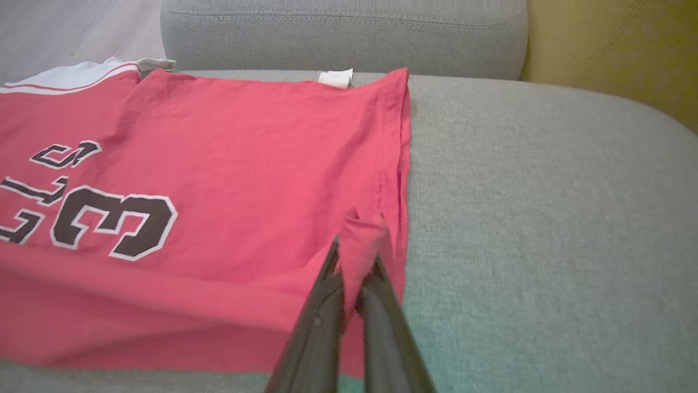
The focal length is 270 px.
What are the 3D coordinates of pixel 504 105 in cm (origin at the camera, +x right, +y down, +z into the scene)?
(13.4, -9.8, 22.9)

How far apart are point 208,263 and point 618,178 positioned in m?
0.29

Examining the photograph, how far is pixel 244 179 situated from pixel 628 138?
1.014 ft

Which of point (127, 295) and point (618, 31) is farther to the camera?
point (618, 31)

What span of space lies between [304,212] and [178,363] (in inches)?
4.08

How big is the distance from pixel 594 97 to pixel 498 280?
0.23 m

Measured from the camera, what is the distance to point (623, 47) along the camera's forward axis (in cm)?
27.7

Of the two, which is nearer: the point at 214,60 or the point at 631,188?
the point at 631,188

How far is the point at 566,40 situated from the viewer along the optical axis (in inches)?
12.79

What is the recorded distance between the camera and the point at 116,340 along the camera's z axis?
0.13 meters

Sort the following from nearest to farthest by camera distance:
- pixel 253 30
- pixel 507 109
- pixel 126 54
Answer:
pixel 507 109 < pixel 253 30 < pixel 126 54

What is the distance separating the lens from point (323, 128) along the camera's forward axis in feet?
0.67

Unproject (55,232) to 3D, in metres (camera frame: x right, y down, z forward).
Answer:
(-0.182, 0.009, 0.158)

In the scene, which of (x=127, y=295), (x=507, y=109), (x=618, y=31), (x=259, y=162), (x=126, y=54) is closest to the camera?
(x=127, y=295)

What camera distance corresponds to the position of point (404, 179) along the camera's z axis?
0.590ft

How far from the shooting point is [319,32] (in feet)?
1.16

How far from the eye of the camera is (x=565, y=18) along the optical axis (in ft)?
1.06

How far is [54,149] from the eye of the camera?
19.6 centimetres

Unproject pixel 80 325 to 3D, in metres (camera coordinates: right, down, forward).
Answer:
(-0.141, 0.056, 0.135)

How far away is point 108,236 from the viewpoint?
0.527 ft

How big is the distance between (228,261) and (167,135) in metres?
0.12

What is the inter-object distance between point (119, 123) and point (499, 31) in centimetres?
43.6
